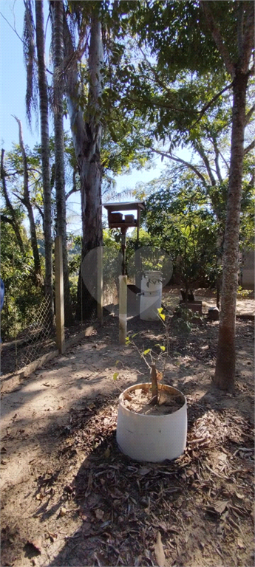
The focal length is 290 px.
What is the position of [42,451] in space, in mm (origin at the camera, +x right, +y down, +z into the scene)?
(-596, 1180, 2002)

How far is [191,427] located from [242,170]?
223 centimetres

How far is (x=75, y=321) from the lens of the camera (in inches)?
232

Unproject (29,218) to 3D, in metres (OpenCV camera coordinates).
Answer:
(-3.01, -2.02, 8.80)

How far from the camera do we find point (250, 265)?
480 inches

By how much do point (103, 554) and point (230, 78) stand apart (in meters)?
4.48

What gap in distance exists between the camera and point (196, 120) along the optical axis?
2.77m

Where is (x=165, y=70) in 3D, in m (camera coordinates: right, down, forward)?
(0.47, -2.58, 3.46)

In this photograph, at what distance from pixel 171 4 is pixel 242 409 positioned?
12.5 feet

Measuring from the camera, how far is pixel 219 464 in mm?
1816

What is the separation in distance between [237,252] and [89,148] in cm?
470

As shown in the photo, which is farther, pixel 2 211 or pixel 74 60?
pixel 2 211

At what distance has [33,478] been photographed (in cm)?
176

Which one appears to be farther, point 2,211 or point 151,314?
point 2,211

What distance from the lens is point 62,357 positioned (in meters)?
3.94

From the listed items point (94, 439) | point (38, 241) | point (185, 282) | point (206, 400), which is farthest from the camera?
point (38, 241)

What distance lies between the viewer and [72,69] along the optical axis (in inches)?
208

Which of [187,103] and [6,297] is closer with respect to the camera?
[187,103]

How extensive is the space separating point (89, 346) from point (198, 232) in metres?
3.26

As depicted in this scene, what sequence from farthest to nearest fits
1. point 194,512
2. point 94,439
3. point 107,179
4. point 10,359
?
point 107,179 > point 10,359 > point 94,439 > point 194,512

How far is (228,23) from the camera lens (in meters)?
2.82

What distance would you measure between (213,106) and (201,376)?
659 cm

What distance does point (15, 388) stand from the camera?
3.01m
